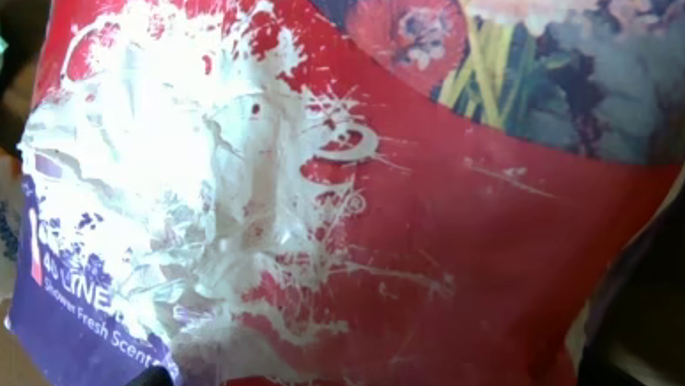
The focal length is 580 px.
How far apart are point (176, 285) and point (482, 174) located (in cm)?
4.5

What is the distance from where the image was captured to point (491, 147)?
60mm

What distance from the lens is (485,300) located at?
64 mm

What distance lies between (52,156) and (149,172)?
0.022m

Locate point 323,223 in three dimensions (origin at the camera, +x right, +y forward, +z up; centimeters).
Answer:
(-0.2, 6.9, -0.4)

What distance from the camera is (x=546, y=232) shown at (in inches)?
2.38

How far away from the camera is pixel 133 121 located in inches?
3.32

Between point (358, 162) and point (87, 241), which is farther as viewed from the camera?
point (87, 241)

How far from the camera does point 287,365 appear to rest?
0.239 feet

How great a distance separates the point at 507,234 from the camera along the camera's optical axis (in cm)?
6.1

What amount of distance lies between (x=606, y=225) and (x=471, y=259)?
14 millimetres

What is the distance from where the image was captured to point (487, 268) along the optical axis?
0.063m

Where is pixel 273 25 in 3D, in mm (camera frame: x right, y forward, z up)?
(-9, 71, 21)

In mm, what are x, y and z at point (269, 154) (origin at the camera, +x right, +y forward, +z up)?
(-9, 72, 5)

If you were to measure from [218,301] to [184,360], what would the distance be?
0.011 metres

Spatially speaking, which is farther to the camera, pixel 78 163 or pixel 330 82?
pixel 78 163

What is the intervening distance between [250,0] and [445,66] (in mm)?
28

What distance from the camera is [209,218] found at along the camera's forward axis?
0.250 feet

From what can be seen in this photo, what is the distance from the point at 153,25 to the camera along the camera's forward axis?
0.084 m
